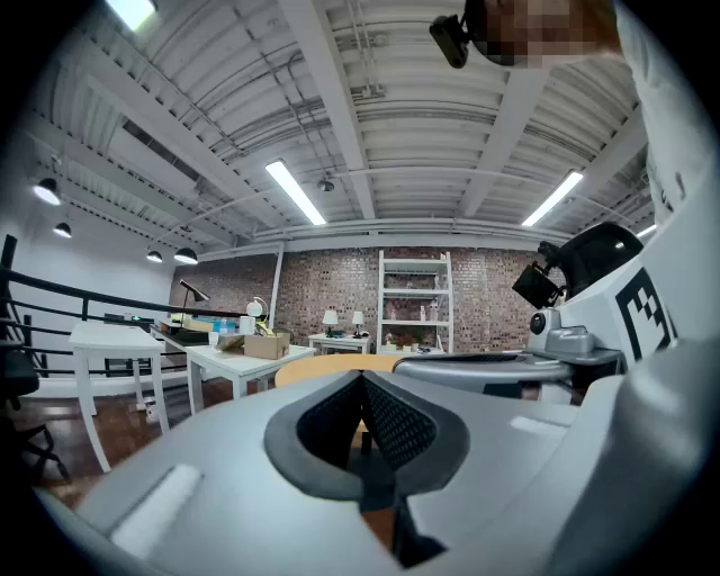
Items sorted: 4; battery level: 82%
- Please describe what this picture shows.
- The picture shows a wide-angle view past a grey gripper into a bright room with white tables, a white shelving unit against a brick wall, and a ribbed ceiling with long lights.
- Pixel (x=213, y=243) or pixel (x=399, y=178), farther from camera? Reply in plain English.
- Of pixel (x=213, y=243) and pixel (x=399, y=178), the one farther from the camera is pixel (x=213, y=243).
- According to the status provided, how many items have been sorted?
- The status states that 4 items have been sorted.
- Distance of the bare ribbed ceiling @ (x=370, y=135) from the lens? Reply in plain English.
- The bare ribbed ceiling @ (x=370, y=135) has a depth from the camera of 4.9 ft.
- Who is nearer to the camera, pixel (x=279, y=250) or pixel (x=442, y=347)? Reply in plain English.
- Checking pixel (x=279, y=250) against pixel (x=442, y=347), the one with less depth is pixel (x=442, y=347).
